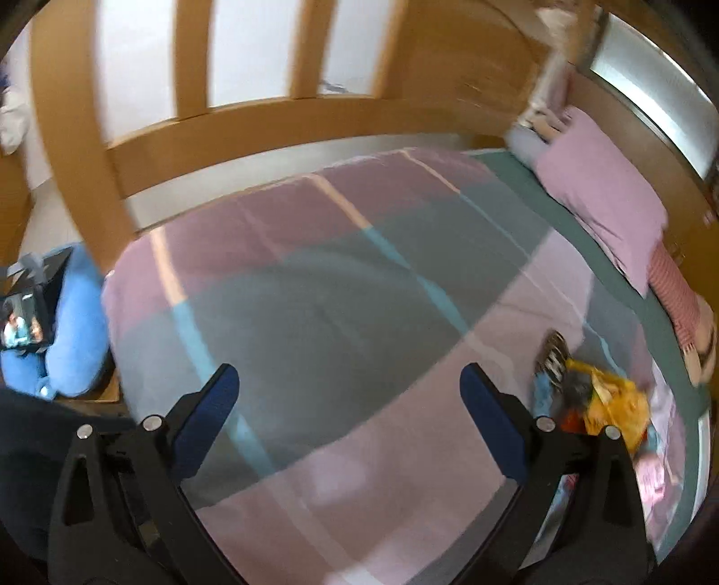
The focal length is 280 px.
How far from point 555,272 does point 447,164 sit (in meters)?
0.273

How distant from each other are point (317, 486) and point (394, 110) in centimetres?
49.0

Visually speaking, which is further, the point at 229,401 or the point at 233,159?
the point at 233,159

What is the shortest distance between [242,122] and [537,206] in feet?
1.861

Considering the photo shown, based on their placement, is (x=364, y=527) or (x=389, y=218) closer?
(x=364, y=527)

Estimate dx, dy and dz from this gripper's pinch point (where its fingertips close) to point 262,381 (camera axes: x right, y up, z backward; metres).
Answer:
(-0.061, -0.030, -0.051)

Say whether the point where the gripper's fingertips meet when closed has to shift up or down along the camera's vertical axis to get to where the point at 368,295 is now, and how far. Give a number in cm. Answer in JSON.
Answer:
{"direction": "up", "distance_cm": 3.0}

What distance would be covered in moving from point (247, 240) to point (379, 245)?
13.4 centimetres

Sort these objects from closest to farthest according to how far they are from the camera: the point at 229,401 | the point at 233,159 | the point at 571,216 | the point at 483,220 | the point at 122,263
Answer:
1. the point at 229,401
2. the point at 122,263
3. the point at 233,159
4. the point at 483,220
5. the point at 571,216

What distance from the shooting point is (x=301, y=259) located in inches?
10.00

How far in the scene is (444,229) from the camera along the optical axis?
327mm

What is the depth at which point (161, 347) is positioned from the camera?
0.578ft

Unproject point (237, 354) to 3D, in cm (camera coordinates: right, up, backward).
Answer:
(-8.2, -4.8, -18.9)

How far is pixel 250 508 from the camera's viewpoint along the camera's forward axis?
127mm

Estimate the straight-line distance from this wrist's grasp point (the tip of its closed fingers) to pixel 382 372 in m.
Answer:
0.083

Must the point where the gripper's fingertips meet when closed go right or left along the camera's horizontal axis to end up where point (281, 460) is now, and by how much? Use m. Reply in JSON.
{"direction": "left", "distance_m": 0.043}

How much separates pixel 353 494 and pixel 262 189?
322 mm

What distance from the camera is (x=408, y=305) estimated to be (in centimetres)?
24.6

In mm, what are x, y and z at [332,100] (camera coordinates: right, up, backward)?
(-21, 250, -303)

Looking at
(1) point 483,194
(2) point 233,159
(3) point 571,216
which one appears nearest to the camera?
(2) point 233,159

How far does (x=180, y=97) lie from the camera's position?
186mm

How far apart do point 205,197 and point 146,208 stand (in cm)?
7.8

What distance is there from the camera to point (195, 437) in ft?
0.229

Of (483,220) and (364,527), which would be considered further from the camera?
(483,220)

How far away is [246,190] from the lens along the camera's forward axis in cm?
30.8

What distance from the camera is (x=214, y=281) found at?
220mm

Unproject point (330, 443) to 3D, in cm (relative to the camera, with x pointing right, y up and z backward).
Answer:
(-1.2, -10.3, -16.5)
